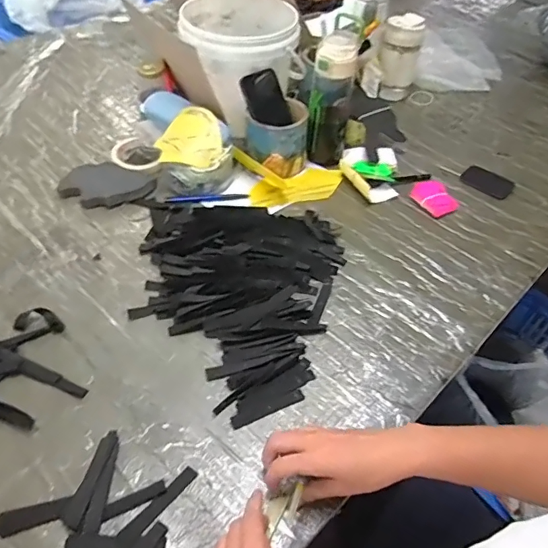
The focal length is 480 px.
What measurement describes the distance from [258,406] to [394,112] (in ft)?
2.186

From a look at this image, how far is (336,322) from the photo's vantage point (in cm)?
65.1

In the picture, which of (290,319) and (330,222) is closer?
(290,319)

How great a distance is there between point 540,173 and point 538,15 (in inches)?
22.55

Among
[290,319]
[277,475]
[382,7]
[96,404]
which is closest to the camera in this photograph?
[277,475]

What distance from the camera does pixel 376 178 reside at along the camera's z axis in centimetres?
83.5

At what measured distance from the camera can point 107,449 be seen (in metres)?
0.520

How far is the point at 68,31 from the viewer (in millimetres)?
1222

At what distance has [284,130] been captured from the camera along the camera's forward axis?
79.4 cm

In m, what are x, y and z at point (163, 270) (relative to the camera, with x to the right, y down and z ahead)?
(-0.155, -0.005, 0.673)

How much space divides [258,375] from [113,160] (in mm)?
491

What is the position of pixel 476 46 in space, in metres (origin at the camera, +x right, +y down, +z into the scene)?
(0.527, -0.592, 1.252)

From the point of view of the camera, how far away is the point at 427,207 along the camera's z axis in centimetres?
81.8

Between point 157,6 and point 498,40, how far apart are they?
36.02 inches

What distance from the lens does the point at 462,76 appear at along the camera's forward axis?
1141 mm

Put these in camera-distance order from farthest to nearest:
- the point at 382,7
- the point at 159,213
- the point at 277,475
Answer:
the point at 382,7 > the point at 159,213 > the point at 277,475

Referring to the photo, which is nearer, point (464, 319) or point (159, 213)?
point (464, 319)

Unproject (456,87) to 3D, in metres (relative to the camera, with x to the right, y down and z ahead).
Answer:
(0.418, -0.427, 1.099)

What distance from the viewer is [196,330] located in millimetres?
625

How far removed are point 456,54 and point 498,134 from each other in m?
0.352

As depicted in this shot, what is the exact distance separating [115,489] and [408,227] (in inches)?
22.33

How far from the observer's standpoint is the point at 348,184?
33.52 inches
